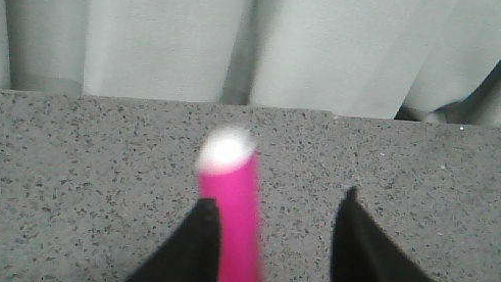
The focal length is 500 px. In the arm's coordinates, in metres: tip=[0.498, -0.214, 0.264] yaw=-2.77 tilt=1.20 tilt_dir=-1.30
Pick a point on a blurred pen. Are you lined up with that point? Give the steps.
Blurred pen: pixel (232, 255)
Spot straight below the gripper: below the image
Gap right in the image: about -0.015 m
Gap up in the image: about -0.018 m (as if seen from straight overhead; perspective puts the point's pixel above the landing spot)
Image right, in the arm's axes = (cos(yaw), sin(yaw)) = (cos(-2.77), sin(-2.77)) = (-0.932, -0.363)
Image up, in the arm's axes = (-sin(yaw), cos(yaw)) = (0.363, -0.932)
Move = gap right * image right + gap up * image up = -0.015 * (-0.932, -0.363) + (-0.018) * (0.363, -0.932) = (0.007, 0.022) m
New position = tip + move = (0.498, -0.214) + (0.007, 0.022) = (0.505, -0.192) m
Length of the move = sqrt(0.007^2 + 0.022^2) = 0.023 m
Lined up (within 0.02 m)? 0.023 >= 0.02, so no
